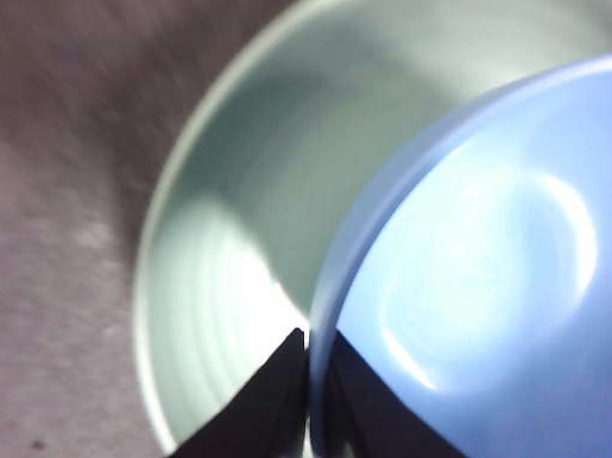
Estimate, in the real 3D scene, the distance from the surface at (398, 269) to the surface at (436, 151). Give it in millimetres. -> roughly 71 mm
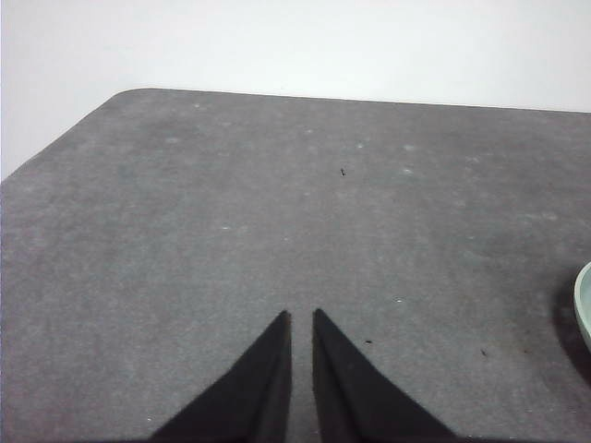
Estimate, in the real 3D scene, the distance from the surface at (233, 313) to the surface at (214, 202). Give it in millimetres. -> roughly 151 mm
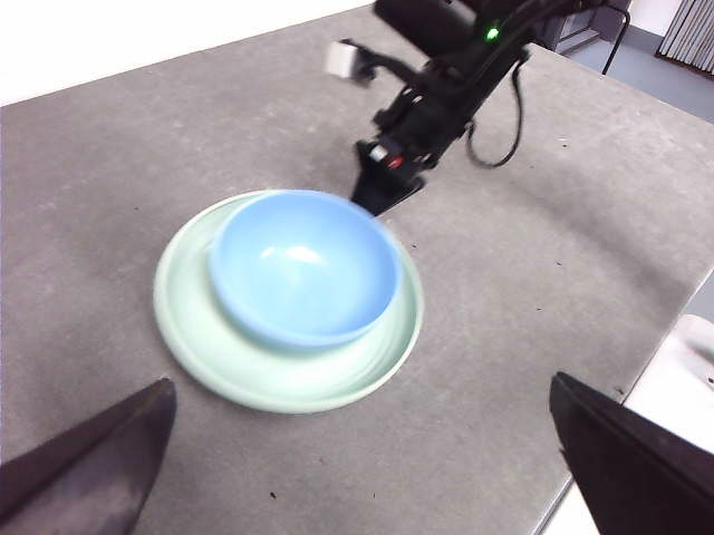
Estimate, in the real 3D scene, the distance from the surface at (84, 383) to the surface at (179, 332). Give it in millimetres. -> roughly 106 mm
